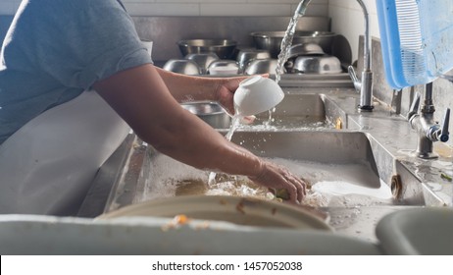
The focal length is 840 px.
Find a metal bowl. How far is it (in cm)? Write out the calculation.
Position in the image: (298, 38)
Edge pixels: (253, 40), (335, 35)
Span in pixels = sqrt((335 - 253)**2 + (40 - 35)**2) = 82 px
Real span ~ 31.6 cm
Depth = focal length * real span / span in pixels = 840 * 31.6 / 82 = 323.7 cm
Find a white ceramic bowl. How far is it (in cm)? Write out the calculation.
Position in the image: (257, 95)
Edge pixels: (234, 103), (280, 87)
Span in pixels = sqrt((280 - 234)**2 + (103 - 87)**2) = 49 px
Real span ~ 11.3 cm
Depth = focal length * real span / span in pixels = 840 * 11.3 / 49 = 193.7 cm
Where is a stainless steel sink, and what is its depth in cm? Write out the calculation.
Position in the image: (279, 147)
Edge pixels: (121, 177), (385, 168)
Span in pixels = sqrt((385 - 121)**2 + (177 - 168)**2) = 264 px
Real span ~ 65.6 cm
Depth = focal length * real span / span in pixels = 840 * 65.6 / 264 = 208.7 cm
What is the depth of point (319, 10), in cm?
348.3
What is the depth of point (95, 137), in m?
1.84
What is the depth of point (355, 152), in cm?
214.5
